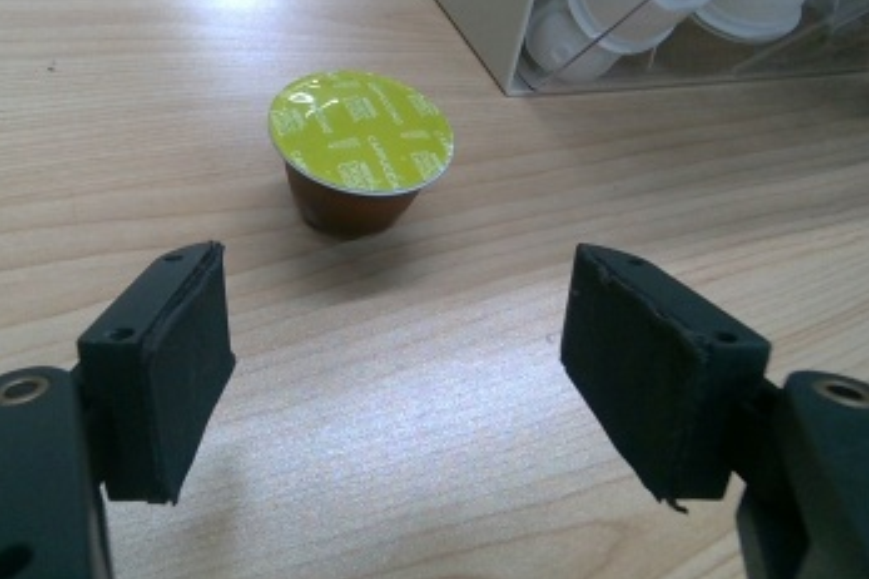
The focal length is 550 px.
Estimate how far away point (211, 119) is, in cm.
20.0
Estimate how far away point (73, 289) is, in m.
0.151
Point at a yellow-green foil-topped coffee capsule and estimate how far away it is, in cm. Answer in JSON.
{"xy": [361, 131], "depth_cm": 15.3}
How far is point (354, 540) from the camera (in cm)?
12.5
